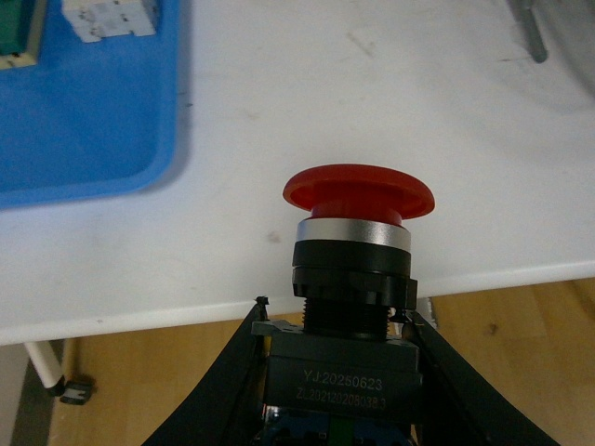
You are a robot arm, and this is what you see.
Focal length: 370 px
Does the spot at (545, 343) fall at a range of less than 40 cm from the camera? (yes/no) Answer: No.
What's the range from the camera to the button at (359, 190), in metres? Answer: Approx. 0.083 m.
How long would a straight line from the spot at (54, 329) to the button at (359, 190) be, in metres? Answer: Approx. 0.266 m.
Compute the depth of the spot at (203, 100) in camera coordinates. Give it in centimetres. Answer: Approx. 33.4 cm.
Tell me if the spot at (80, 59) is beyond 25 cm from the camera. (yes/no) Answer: Yes.
